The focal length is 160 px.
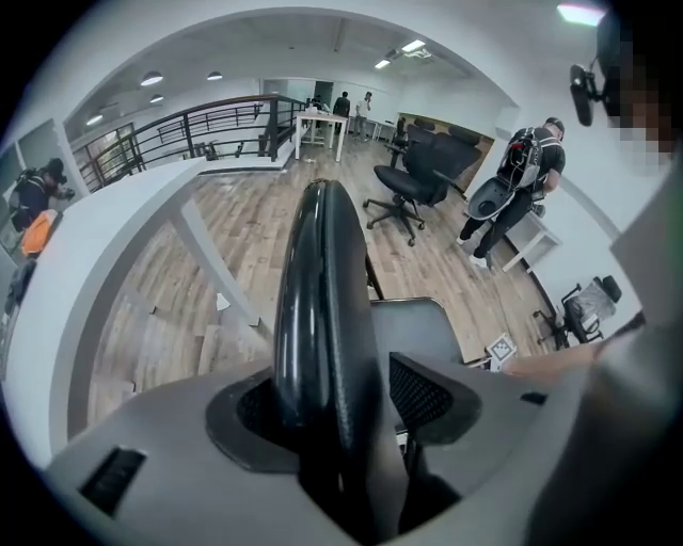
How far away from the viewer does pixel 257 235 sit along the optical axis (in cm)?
116.1

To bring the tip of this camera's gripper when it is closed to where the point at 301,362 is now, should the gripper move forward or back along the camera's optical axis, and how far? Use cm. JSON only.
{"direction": "back", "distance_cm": 2.9}

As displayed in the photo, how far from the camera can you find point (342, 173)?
220.3cm

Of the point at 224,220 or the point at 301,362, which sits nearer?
the point at 301,362

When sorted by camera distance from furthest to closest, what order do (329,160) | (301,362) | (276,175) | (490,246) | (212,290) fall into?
(329,160) > (276,175) > (490,246) > (212,290) > (301,362)

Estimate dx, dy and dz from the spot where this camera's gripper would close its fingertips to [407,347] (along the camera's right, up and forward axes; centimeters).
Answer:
(18.0, -15.7, 32.1)

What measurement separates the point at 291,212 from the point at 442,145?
61.71 inches

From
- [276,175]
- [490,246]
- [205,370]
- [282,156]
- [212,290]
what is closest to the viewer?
[205,370]

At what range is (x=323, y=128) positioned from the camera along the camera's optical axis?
425.7 centimetres

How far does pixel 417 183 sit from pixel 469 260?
976 millimetres

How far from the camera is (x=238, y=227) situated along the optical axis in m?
1.186

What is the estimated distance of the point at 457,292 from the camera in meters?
1.140

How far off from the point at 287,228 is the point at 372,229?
74.6 cm

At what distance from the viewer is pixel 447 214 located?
202.1cm

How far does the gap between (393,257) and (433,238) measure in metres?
0.678

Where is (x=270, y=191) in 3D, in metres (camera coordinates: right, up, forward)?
(-0.805, 0.938, 1.594)

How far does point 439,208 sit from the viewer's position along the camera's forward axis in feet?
6.818

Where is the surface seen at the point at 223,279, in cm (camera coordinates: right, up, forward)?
(-37.5, -1.5, 44.1)

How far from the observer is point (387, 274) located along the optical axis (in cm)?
112.8

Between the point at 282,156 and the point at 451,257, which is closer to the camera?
the point at 451,257

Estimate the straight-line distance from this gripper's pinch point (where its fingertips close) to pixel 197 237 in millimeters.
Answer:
431

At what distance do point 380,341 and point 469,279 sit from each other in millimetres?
1353

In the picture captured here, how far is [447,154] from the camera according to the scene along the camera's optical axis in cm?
108.6

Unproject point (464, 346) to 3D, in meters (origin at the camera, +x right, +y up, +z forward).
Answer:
(0.811, -0.472, 0.872)

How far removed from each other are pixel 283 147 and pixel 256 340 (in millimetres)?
3384

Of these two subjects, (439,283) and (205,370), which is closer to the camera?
(205,370)

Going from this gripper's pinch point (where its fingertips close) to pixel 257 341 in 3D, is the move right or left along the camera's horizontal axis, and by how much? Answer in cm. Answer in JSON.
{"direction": "left", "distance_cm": 44.1}
